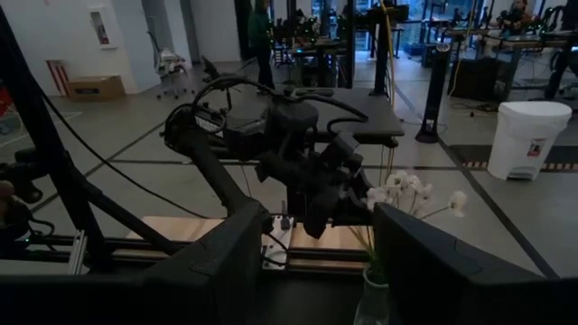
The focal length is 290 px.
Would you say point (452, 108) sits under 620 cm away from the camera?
yes
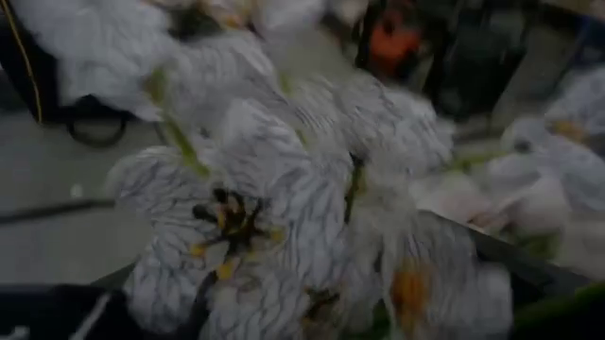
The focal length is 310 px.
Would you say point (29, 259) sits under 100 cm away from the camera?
no
